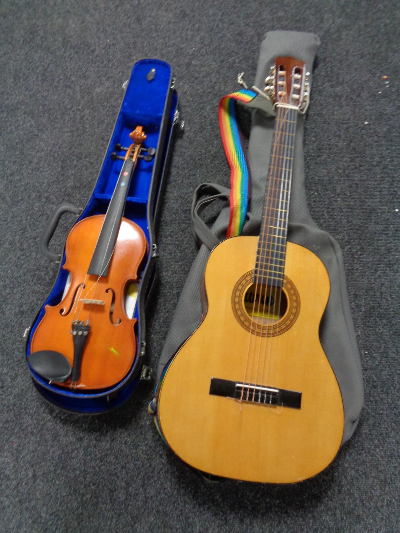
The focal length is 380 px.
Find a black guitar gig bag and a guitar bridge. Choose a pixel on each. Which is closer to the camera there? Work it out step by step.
Black guitar gig bag: at (297, 232), depth ≈ 84.9 cm
Guitar bridge: at (255, 393), depth ≈ 69.7 cm
Depths: 69.7 < 84.9
Closer to the camera: guitar bridge
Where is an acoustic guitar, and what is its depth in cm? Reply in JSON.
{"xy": [259, 342], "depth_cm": 71.7}
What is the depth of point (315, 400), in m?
0.692
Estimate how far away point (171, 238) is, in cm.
98.8
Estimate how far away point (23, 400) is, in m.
0.900
